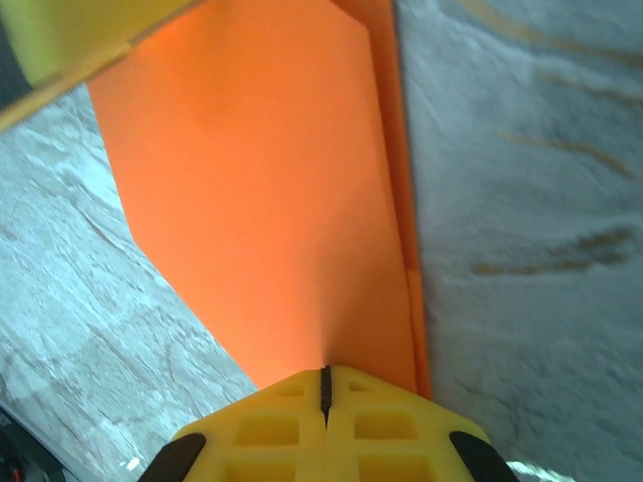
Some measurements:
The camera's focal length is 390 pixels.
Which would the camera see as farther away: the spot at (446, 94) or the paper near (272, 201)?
paper near (272, 201)
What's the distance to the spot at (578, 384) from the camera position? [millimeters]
64
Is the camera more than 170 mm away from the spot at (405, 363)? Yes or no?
No
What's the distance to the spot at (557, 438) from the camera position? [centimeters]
6.9
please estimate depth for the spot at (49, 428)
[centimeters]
27.7
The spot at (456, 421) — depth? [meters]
0.066
